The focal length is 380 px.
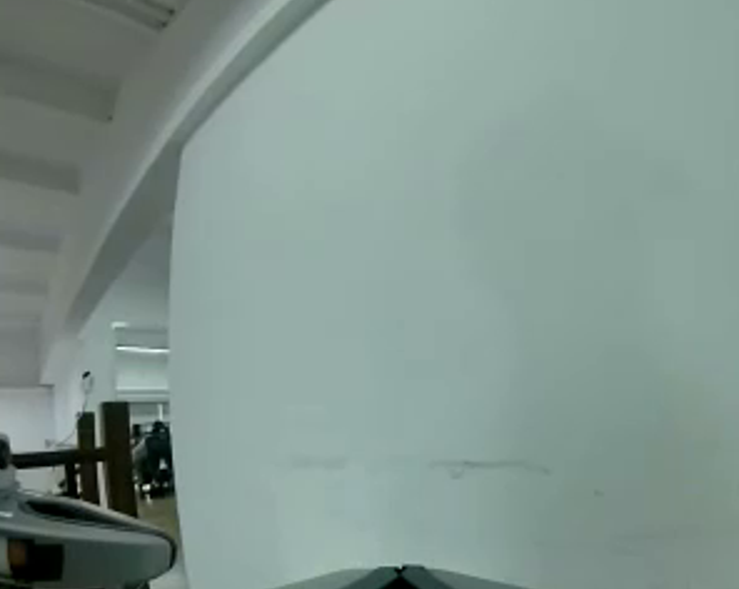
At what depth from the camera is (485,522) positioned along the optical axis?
0.39 meters

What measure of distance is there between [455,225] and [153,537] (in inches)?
18.47

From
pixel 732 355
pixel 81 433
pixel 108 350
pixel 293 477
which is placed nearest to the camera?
pixel 732 355

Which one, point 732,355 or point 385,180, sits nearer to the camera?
point 732,355

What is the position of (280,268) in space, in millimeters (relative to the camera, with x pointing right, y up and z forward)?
(-173, 54, 752)

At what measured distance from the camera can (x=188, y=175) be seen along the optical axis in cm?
122.0

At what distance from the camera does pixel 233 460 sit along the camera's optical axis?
773 millimetres

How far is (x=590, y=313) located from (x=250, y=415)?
65.7 centimetres

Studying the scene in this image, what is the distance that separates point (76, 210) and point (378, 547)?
396.0cm

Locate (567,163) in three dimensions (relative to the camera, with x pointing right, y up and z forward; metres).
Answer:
(0.230, 0.165, 0.420)

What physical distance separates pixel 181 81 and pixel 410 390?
1.53 metres

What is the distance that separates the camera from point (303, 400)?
0.64 metres

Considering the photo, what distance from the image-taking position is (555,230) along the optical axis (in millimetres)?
416

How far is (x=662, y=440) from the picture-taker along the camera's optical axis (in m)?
0.29

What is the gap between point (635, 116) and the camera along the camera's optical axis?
1.234 feet

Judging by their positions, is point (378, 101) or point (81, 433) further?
point (81, 433)

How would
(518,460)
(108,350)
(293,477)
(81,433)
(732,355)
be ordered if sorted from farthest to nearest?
(108,350) > (81,433) > (293,477) > (518,460) > (732,355)

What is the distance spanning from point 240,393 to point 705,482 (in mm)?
807

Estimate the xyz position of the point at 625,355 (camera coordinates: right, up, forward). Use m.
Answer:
(0.262, -0.053, 0.336)

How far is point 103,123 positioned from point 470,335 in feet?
11.67

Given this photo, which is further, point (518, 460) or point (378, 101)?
point (378, 101)

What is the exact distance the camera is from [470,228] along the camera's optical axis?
49.0 centimetres

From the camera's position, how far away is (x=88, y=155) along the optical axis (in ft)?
10.55
